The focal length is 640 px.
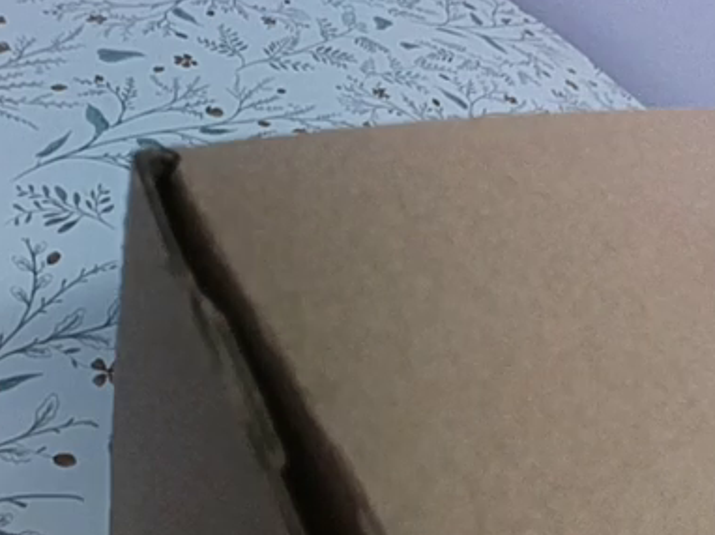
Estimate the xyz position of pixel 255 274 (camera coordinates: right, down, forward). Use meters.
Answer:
(-0.010, 0.001, 0.065)

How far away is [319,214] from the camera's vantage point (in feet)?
0.24

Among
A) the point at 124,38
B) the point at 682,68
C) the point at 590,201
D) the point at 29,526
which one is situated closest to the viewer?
the point at 590,201

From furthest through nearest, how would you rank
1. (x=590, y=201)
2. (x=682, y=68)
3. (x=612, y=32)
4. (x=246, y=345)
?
1. (x=612, y=32)
2. (x=682, y=68)
3. (x=590, y=201)
4. (x=246, y=345)

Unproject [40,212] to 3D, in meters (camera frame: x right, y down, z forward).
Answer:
(-0.150, -0.027, 0.277)

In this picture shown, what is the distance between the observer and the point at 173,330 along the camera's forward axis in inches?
2.69

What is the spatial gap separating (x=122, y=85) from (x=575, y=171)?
342mm

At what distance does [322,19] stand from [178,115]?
212 millimetres

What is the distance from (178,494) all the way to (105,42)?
397 millimetres

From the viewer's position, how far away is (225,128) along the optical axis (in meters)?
0.37

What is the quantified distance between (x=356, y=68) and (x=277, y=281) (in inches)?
17.11

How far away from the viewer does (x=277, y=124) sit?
15.22 inches

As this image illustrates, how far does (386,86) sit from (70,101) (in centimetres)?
23.2

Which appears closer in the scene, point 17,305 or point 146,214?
point 146,214

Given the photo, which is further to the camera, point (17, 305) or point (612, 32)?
point (612, 32)

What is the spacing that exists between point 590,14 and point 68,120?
2.152 ft

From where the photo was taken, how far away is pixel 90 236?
0.912 ft

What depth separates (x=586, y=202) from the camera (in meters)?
0.08

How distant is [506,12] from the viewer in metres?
0.70

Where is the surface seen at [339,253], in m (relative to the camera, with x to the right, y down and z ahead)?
(-0.002, -0.002, 0.070)

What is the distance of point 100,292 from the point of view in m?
0.26

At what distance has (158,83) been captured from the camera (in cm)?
37.6

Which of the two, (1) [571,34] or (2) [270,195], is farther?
(1) [571,34]
